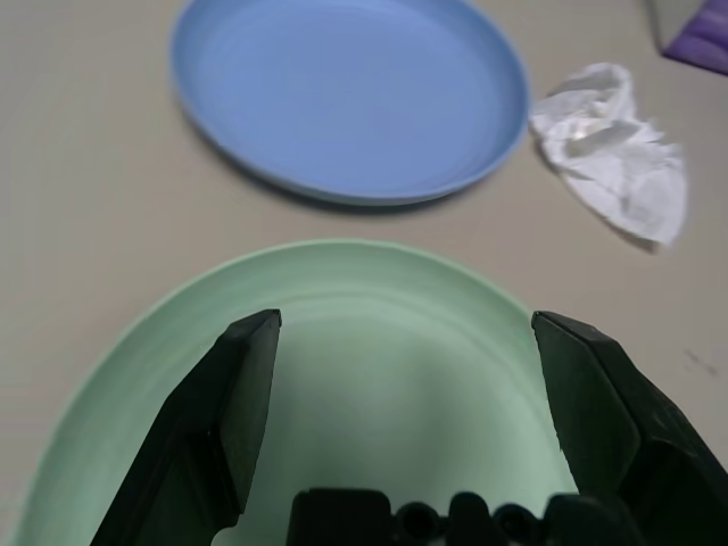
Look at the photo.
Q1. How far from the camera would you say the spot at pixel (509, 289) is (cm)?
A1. approx. 21.5 centimetres

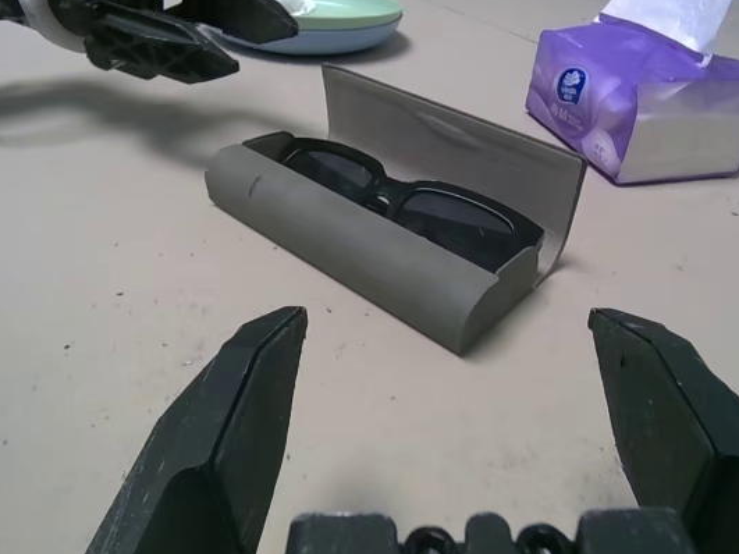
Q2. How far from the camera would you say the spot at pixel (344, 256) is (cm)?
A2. approx. 22.4 centimetres

